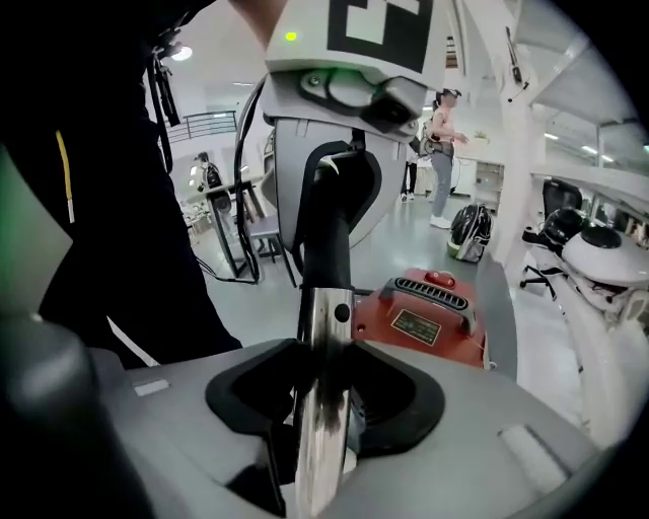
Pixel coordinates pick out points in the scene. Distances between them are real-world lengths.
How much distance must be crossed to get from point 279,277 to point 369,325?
41.63 inches

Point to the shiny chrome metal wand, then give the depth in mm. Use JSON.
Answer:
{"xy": [322, 349], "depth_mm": 81}

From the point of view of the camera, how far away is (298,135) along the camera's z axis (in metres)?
0.075

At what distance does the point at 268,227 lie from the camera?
84.1 cm

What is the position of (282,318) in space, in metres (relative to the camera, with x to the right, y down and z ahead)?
(-0.237, 0.310, 0.812)

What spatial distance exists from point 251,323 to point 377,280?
2.841ft

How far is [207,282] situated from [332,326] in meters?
1.686

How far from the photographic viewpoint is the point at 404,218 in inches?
79.86

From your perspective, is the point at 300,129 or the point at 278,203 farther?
the point at 278,203

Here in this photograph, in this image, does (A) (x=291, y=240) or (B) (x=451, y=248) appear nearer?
(A) (x=291, y=240)

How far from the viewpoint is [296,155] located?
0.082 meters

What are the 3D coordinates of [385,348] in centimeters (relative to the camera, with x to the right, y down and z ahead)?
(3.6, 5.0, 8.0)

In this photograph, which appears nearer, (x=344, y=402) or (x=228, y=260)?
(x=344, y=402)

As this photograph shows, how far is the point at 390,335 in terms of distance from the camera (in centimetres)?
17.6

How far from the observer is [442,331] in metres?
0.159

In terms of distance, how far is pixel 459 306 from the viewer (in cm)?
14.5

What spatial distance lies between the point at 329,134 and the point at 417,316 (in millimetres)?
232

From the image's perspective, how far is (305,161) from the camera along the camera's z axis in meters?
0.085
